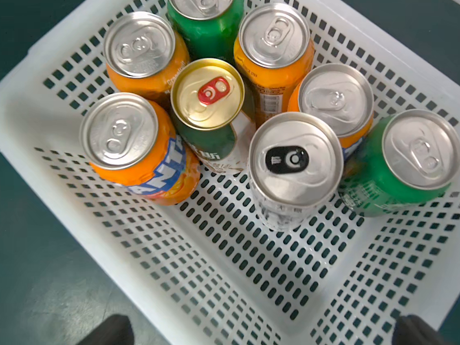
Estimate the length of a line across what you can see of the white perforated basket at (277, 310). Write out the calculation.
Physical size ≈ 27.2 cm
Opposite edges: (133, 300), (400, 44)
Size in pixels = √((400 - 133)² + (300 - 44)²) = 370 px
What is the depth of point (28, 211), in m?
0.30
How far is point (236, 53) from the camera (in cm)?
22.0
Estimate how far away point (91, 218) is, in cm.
19.5
